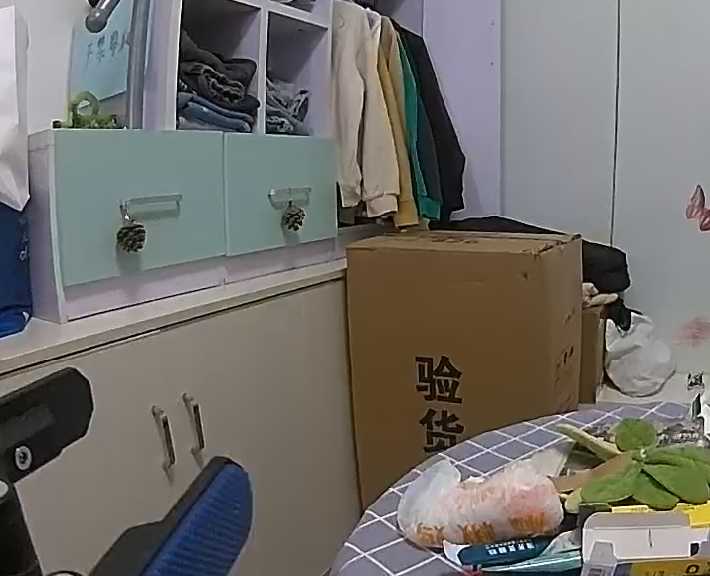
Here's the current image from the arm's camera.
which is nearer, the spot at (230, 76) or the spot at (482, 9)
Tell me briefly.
The spot at (230, 76).
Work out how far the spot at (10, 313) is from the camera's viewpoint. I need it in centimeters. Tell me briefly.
I'd say 87.6 cm.
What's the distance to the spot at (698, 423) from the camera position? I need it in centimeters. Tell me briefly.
43.3 cm, roughly.
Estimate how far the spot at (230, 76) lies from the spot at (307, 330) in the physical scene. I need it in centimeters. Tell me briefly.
54.0 cm
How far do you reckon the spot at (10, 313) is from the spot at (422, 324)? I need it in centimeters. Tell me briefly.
roughly 79.4 cm
